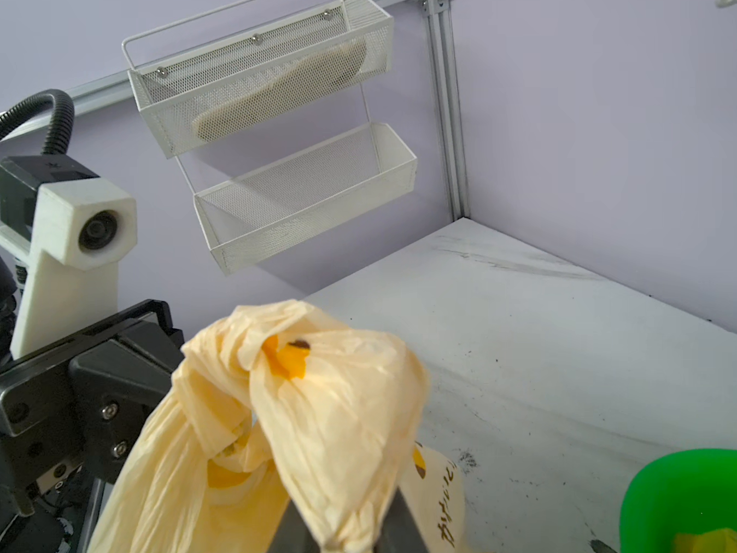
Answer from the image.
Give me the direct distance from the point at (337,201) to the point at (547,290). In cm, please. roughly 32.1 cm
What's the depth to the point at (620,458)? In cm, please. roughly 34.0 cm
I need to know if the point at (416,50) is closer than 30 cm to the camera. no
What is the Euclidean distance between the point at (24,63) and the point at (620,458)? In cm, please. roughly 78.2 cm
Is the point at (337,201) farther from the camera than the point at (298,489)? yes
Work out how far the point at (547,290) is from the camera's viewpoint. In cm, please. roughly 53.9 cm
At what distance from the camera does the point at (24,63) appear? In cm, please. roughly 44.1 cm
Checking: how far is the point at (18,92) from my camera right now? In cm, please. roughly 44.7 cm
